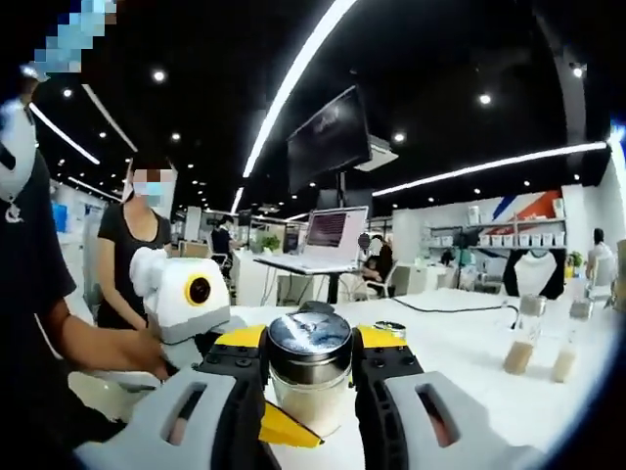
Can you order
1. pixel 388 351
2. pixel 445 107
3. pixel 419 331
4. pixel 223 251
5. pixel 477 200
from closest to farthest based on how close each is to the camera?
pixel 388 351, pixel 419 331, pixel 445 107, pixel 223 251, pixel 477 200

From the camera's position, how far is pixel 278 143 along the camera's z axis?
12.232 feet

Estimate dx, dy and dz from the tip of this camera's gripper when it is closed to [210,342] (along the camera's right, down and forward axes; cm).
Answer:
(-9.9, 3.9, 2.0)

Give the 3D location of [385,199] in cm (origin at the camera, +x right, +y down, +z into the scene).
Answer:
(205.7, -97.2, 538.8)

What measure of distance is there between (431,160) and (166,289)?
4577 millimetres

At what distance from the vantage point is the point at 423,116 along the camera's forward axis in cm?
240.0

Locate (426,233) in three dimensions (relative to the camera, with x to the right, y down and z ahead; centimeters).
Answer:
(313.8, -2.7, 498.7)

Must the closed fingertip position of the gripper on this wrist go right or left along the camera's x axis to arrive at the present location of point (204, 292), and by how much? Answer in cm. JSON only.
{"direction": "left", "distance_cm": 9.5}

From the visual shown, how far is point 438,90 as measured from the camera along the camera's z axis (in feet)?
5.89

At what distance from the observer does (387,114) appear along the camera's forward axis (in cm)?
256.6

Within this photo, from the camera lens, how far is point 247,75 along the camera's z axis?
1.97m

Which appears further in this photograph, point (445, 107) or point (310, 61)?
point (445, 107)

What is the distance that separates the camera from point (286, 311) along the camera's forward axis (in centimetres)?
52.6

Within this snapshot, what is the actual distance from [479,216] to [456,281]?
82.57 inches

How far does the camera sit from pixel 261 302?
2.07m

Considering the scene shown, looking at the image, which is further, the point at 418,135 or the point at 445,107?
the point at 418,135

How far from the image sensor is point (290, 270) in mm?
651

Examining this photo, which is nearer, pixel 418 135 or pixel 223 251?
pixel 418 135

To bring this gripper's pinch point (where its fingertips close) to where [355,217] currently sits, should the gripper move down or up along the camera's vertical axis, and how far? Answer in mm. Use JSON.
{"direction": "up", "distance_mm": 123}

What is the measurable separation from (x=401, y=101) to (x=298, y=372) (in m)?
3.14

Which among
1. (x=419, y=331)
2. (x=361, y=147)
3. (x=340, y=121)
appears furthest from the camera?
(x=340, y=121)

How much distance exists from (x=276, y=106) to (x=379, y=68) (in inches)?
52.40

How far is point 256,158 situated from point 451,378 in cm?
413.1

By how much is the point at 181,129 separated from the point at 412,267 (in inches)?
196.43

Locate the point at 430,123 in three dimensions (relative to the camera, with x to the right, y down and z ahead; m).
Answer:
(1.891, -1.749, 2.523)

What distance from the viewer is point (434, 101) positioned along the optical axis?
201.9 cm

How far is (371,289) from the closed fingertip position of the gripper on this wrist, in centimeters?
254.0
